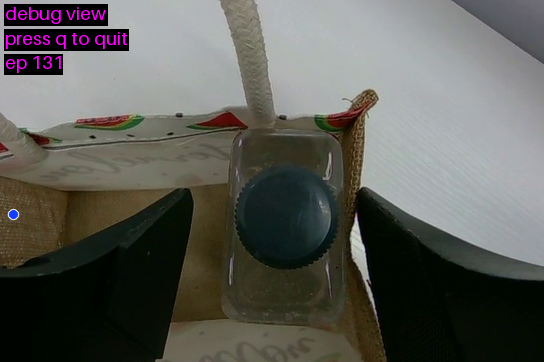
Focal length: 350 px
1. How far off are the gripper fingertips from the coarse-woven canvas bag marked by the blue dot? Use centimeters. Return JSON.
{"result_cm": 15.4}
